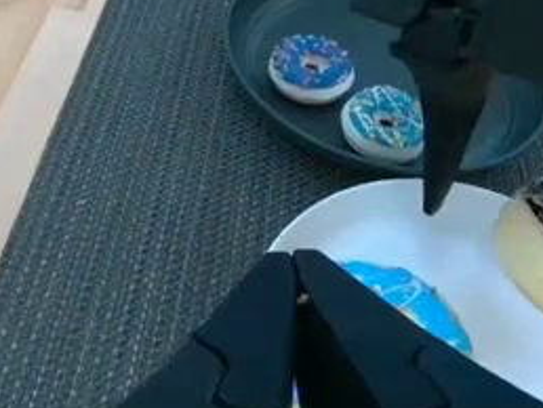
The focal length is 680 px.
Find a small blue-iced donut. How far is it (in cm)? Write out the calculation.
Position in the image: (310, 68)
Edge pixels: (270, 69), (352, 69)
Apparent span = 352 − 270 = 82 px
True span ≈ 4.8 cm
Depth = focal length × true span ÷ apparent span = 680 × 4.8 ÷ 82 = 39.8 cm
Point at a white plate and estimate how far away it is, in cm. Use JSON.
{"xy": [367, 223], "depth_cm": 33.3}
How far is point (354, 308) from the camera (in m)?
0.083
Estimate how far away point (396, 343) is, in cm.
7.3
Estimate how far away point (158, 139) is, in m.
0.372
